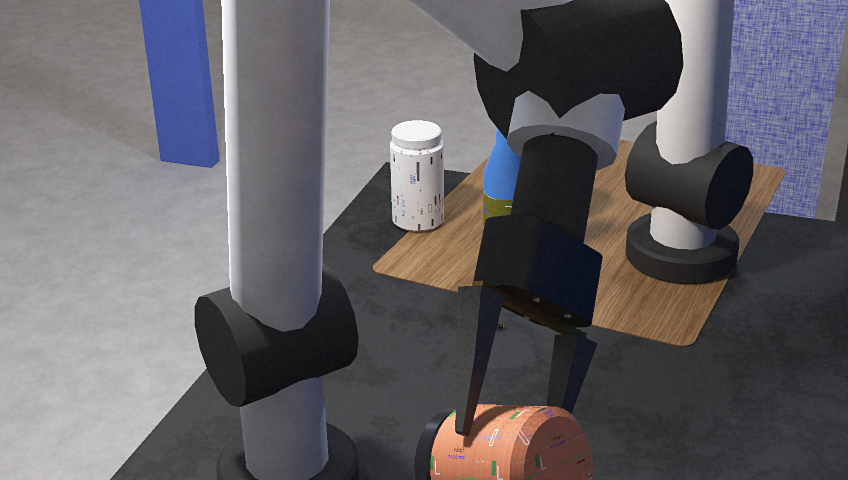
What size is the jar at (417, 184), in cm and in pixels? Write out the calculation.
Real size ≈ 14.7 cm
Endpoints: (417, 121), (417, 231)
Size in pixels = 231 - 121 = 110 px
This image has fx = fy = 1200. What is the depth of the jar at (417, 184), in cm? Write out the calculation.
Distance = focal length × real size / size in pixels = 1200 × 14.7 / 110 = 160.4 cm
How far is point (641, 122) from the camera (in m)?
3.510
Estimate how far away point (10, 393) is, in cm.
237.2
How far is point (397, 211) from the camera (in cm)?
160.3
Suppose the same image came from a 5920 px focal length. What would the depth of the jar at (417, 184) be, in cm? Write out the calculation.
Distance = focal length × real size / size in pixels = 5920 × 14.7 / 110 = 791.1 cm
